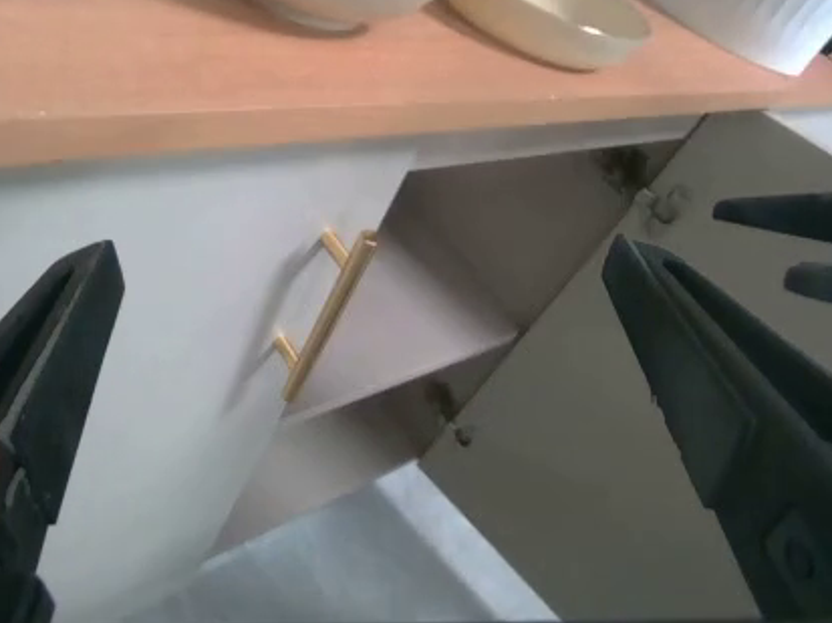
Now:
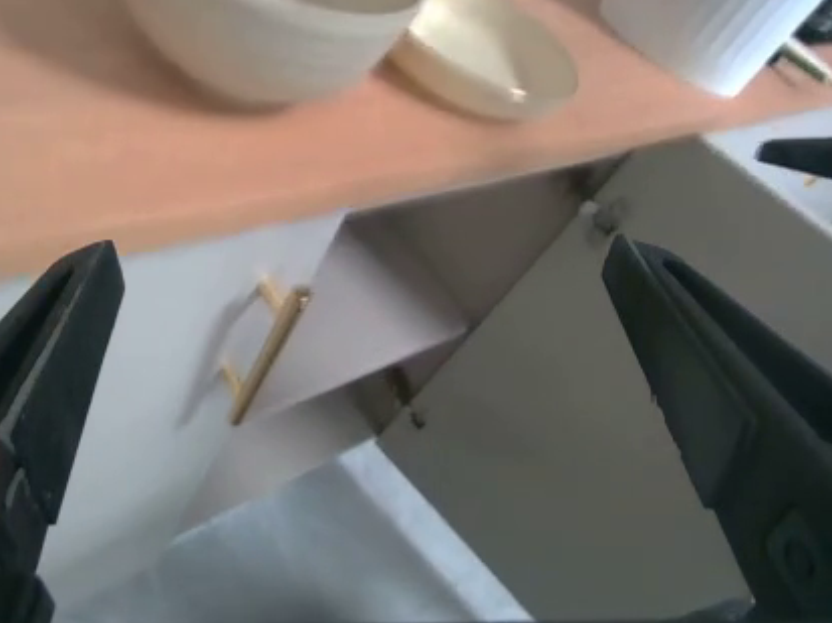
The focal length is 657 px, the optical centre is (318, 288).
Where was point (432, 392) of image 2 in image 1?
[477, 407]
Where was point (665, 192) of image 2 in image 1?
[730, 173]
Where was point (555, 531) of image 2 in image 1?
[616, 552]
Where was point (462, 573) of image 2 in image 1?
[511, 608]
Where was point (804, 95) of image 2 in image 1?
out of view
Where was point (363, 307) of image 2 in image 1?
[407, 311]
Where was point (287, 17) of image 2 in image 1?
out of view
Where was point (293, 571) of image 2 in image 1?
[332, 601]
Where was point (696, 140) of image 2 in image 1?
[761, 114]
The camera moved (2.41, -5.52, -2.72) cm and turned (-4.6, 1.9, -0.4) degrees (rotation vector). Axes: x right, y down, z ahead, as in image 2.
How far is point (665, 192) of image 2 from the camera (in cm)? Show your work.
Same point in image 1: (730, 173)
Lens distortion: small
With the camera's turn undone = (730, 173) rotated by (4.6, -1.9, 0.4) degrees = (708, 123)
Shift in y = 123 - 192 = -69 px
Pixels from centre = 123 - 288 = -165 px
Depth = (focal length × move down - pixels from centre × move ahead) / shift = (657 × (-5.52) - (-165) × (-2.72)) / (-69) = (-3626.64 - 448.8) / (-69) = -4075.44 / (-69) = 59.1 cm
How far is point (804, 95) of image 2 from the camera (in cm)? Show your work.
Same point in image 1: out of view, so can't triangulate
Estimated depth ≈ 69.2 cm
